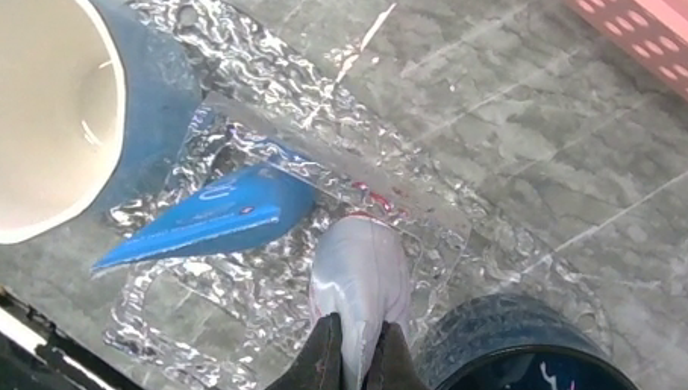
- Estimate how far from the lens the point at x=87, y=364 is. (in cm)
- ~32.7 cm
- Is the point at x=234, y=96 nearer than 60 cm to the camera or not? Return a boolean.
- True
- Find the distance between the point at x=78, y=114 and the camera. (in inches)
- ~11.8 in
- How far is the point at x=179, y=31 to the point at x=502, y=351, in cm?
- ~20.0 cm
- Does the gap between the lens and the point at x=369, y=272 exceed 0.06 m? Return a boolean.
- True
